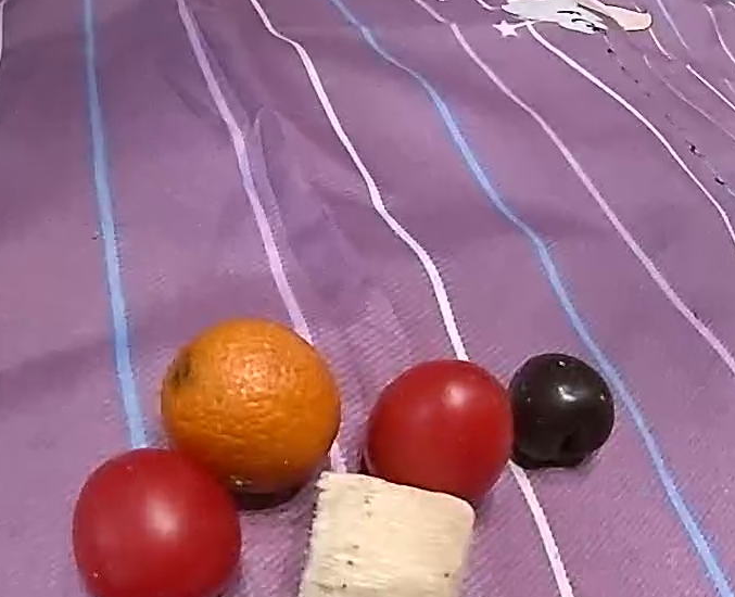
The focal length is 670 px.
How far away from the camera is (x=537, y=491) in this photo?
150 mm

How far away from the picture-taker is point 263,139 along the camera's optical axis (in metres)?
0.21

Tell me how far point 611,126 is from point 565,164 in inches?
1.71

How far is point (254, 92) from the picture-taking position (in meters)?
0.23

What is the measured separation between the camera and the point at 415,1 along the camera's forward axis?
0.34 m

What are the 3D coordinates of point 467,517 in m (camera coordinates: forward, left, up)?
(0.118, -0.019, -0.040)

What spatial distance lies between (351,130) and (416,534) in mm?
154

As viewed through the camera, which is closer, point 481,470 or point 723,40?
point 481,470

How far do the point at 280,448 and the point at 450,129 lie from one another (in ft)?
0.53

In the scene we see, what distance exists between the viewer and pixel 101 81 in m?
0.24

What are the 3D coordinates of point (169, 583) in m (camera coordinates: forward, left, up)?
(0.102, 0.034, -0.047)

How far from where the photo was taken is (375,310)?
0.571ft

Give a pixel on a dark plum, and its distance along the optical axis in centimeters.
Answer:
[559,410], 14.6 centimeters

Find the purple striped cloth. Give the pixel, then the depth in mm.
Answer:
(12, 241), 171 mm

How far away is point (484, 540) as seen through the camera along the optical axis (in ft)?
0.45

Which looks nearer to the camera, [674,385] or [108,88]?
[674,385]

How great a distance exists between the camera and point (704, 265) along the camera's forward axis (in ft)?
0.72

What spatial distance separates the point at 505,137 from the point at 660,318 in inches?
3.60

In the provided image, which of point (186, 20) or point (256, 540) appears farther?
point (186, 20)
